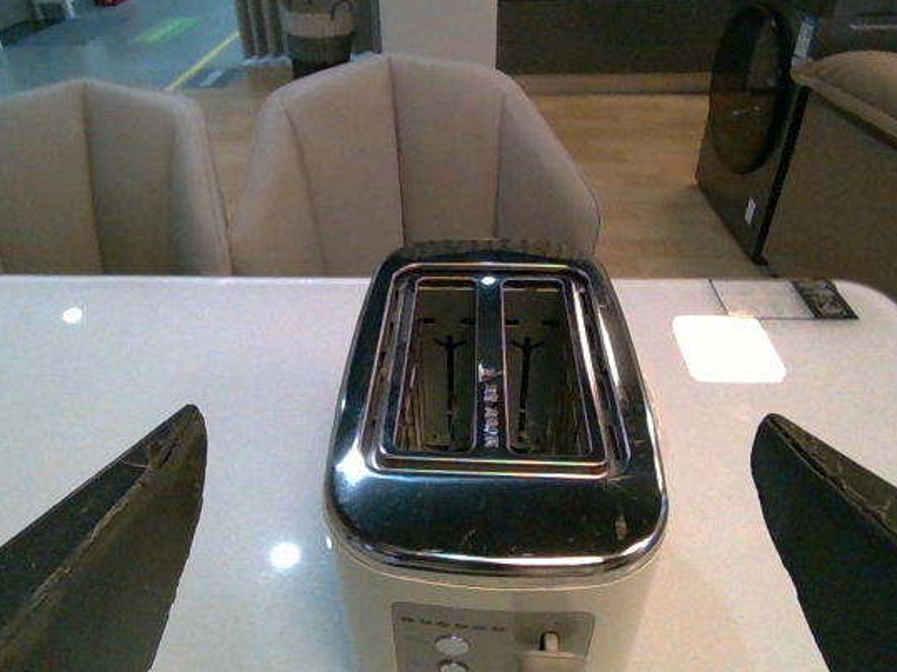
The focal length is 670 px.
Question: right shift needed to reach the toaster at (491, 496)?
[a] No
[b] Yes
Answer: b

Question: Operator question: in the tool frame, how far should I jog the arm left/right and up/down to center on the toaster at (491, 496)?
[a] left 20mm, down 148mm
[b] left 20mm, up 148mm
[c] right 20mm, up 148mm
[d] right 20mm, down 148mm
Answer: d

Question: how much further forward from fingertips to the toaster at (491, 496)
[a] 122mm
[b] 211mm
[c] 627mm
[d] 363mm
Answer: a

